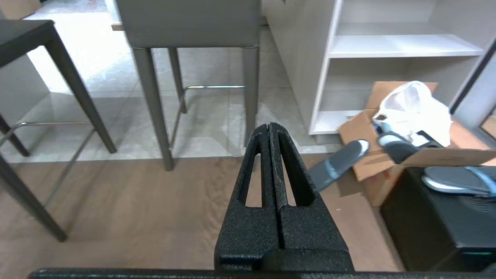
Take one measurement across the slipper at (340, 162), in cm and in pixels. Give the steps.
Physical size ≈ 7.8 cm
Edge pixels: (334, 153), (346, 170)
Apparent size = sqrt((346 - 334)^2 + (170 - 153)^2) = 21 px
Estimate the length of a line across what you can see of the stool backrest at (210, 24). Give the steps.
Physical size ≈ 36.4 cm
Edge pixels: (122, 24), (259, 24)
Apparent size = 259 - 122 = 137 px
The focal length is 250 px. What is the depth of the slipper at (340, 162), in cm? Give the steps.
Distance from the camera = focal length * physical size / apparent size = 250 * 7.8 / 21 = 92.9 cm
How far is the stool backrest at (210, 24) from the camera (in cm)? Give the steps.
Distance from the camera = focal length * physical size / apparent size = 250 * 36.4 / 137 = 66.4 cm
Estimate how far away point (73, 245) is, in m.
0.81
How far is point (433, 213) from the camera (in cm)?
63.6
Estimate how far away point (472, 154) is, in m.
0.67
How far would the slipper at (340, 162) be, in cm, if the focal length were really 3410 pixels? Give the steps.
Distance from the camera = focal length * physical size / apparent size = 3410 * 7.8 / 21 = 1266.6 cm
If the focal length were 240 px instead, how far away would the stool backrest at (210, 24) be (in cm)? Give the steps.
Distance from the camera = focal length * physical size / apparent size = 240 * 36.4 / 137 = 63.8 cm
